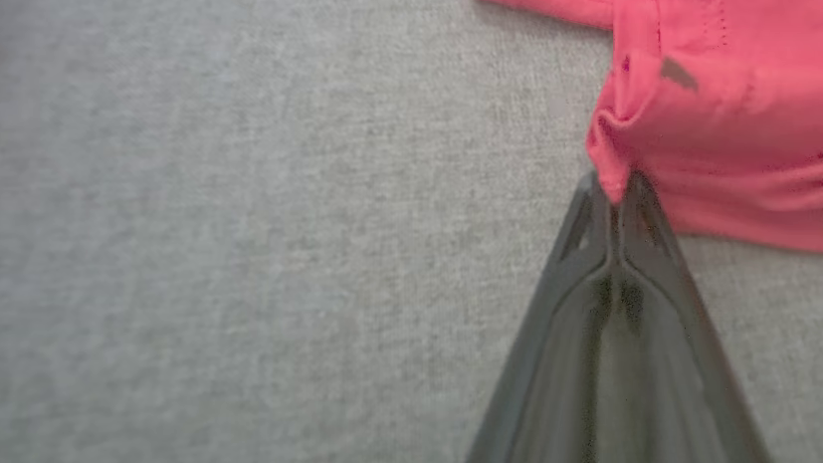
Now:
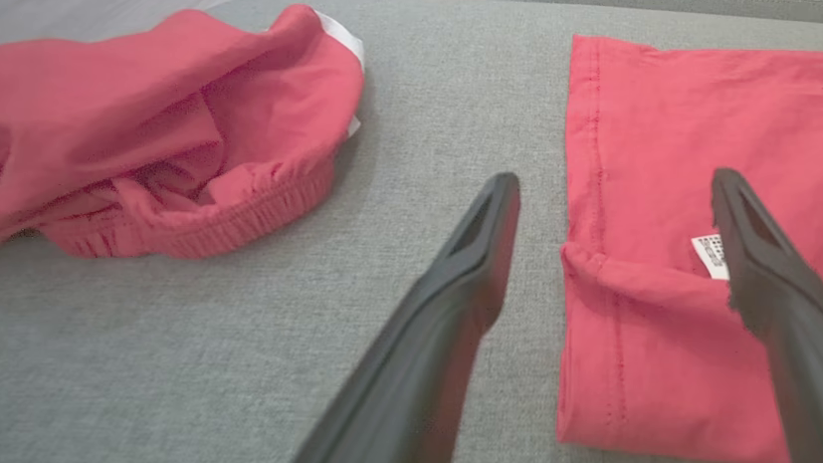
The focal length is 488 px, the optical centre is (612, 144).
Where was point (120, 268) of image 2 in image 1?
out of view
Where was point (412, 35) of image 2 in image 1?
out of view
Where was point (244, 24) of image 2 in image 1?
out of view
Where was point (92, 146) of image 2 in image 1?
out of view
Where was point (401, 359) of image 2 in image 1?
on the gripper
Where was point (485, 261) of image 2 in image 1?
on the gripper
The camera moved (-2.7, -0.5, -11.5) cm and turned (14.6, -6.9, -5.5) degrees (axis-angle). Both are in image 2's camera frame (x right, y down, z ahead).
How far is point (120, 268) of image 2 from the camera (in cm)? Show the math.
Same point in image 1: out of view, so can't triangulate
Depth by eye ≈ 18.0 cm
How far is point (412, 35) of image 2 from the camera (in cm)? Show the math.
Same point in image 1: out of view, so can't triangulate
Depth by eye ≈ 33.8 cm
